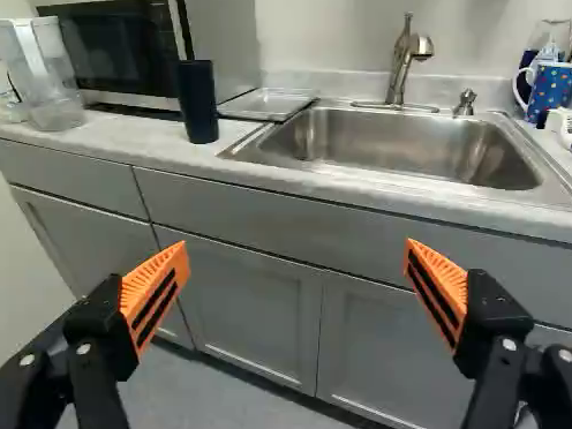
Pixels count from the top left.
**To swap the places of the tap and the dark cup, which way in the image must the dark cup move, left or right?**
right

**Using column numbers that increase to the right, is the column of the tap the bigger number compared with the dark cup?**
yes

